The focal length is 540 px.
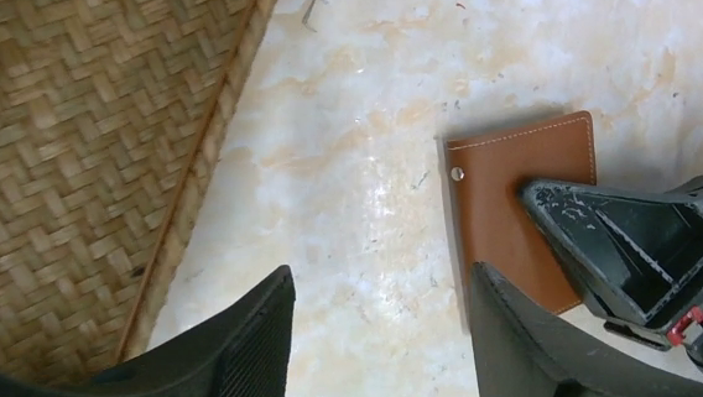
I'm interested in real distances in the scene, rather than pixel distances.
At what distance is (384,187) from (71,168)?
0.421ft

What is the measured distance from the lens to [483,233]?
25.5 cm

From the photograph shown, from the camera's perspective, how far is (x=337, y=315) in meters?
0.251

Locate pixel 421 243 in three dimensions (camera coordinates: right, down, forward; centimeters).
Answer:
(3.5, 2.2, 26.0)

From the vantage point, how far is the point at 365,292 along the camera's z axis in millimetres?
254

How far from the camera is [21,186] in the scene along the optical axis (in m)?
0.203

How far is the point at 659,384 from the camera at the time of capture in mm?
67

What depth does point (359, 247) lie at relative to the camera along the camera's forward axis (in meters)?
0.250

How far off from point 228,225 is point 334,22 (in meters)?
0.098

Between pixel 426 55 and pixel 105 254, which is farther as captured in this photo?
pixel 426 55

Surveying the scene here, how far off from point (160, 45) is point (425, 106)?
4.59 inches

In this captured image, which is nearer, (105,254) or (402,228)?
(105,254)

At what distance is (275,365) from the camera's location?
4.46 inches

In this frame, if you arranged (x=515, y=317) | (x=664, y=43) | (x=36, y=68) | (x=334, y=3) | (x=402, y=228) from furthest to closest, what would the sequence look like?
(x=664, y=43), (x=402, y=228), (x=334, y=3), (x=36, y=68), (x=515, y=317)

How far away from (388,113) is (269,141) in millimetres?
56

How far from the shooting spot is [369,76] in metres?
0.240

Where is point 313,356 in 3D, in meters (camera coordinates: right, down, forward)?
(-0.017, 0.074, 0.250)

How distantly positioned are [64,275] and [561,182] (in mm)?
216

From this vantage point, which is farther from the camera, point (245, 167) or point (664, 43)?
point (664, 43)

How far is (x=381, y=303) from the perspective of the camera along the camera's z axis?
258 mm

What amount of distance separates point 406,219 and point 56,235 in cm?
14.6

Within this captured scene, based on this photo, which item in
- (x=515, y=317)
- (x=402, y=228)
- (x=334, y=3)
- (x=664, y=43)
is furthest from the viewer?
(x=664, y=43)

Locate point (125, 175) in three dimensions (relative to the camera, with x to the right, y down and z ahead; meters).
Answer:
(-0.088, -0.009, 0.214)
